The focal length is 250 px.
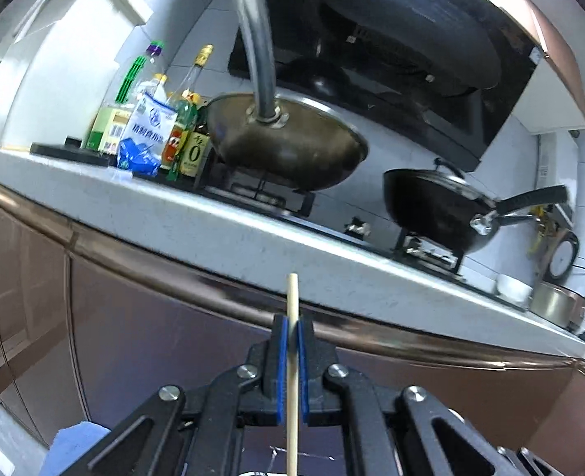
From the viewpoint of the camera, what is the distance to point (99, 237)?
17.8cm

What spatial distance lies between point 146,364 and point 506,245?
1252mm

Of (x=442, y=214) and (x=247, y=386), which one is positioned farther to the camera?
(x=442, y=214)

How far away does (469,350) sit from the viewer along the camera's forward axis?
0.708ft

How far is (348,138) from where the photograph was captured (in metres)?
0.38

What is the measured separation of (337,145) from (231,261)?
288 millimetres

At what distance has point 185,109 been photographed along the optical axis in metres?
0.49

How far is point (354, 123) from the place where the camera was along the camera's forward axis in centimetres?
72.5

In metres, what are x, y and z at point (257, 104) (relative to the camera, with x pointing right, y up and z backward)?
(-0.046, 0.178, -0.302)

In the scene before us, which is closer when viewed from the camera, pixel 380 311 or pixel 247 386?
pixel 247 386

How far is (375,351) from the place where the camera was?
0.677ft

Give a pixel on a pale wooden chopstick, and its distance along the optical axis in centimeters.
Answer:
(292, 389), 11.1 centimeters

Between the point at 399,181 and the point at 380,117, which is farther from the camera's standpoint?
the point at 380,117

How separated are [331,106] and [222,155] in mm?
447

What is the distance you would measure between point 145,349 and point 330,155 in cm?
37.7

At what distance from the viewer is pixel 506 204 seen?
12.81 inches

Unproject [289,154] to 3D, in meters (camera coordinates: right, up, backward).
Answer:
(-0.005, 0.134, -0.389)

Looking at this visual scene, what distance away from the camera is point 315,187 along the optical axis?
47.9 cm

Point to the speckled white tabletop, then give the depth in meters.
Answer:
(222, 233), 0.177 meters
